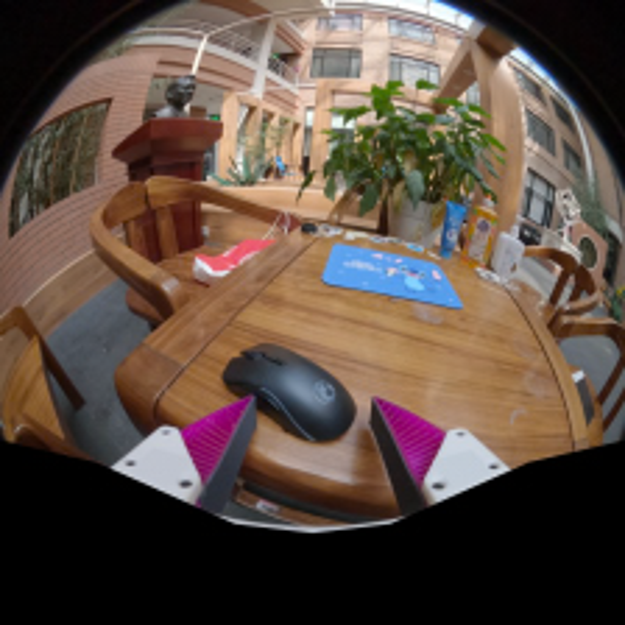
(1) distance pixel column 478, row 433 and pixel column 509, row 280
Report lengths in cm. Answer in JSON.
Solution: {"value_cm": 57.1}
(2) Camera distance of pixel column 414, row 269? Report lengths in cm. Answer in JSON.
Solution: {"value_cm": 48.6}
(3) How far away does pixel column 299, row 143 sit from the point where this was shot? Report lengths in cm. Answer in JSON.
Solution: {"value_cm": 571.7}
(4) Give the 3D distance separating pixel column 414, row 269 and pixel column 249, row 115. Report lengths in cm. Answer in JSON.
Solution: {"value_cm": 677.3}
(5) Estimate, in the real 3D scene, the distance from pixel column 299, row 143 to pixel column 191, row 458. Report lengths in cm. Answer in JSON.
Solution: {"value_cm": 742.7}
